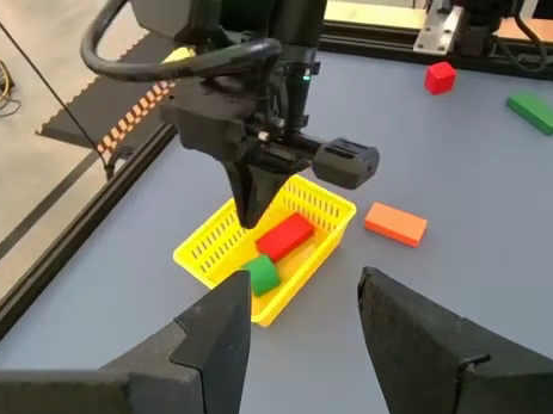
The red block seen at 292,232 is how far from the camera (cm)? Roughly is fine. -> 43 cm
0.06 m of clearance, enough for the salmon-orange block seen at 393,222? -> yep
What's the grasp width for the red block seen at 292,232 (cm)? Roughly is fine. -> 3 cm
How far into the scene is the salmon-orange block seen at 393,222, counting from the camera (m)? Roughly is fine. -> 0.43 m
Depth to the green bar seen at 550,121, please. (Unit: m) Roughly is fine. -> 0.49 m
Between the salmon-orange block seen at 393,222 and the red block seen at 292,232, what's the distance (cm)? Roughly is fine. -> 11 cm
